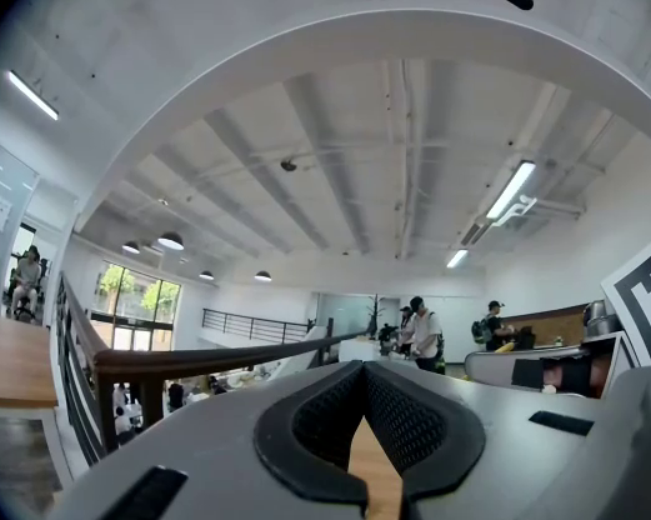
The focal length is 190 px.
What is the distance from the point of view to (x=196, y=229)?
16.547 feet

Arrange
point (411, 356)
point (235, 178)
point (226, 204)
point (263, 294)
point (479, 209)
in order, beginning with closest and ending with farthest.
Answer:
point (411, 356)
point (479, 209)
point (235, 178)
point (226, 204)
point (263, 294)

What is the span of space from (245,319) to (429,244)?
594.2cm

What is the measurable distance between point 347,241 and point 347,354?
14.104ft

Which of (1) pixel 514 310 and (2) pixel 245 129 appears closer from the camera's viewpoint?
(2) pixel 245 129

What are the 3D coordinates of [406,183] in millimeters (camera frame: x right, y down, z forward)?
(1153, -1144, 2486)

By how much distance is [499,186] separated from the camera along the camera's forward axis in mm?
2019

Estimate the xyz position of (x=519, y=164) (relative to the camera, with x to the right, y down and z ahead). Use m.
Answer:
(1.927, -1.041, 1.216)

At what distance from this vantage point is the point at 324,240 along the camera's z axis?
5.682 meters

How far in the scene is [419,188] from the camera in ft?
8.944

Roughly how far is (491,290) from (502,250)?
116.7 cm

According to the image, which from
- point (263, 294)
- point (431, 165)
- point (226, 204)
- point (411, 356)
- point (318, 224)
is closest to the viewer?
point (411, 356)

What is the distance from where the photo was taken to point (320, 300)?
6029 millimetres

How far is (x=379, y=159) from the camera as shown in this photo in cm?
251.8

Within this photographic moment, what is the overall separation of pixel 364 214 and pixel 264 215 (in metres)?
2.426

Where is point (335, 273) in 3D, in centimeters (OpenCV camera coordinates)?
(30.4, 40.6, 581.3)

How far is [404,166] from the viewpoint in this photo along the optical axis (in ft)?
7.266

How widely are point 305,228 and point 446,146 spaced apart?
11.859 ft

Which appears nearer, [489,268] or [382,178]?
[382,178]

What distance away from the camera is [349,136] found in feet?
7.433

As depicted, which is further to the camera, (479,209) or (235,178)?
(235,178)

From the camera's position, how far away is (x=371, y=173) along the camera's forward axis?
281.0 cm

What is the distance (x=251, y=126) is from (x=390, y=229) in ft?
11.411
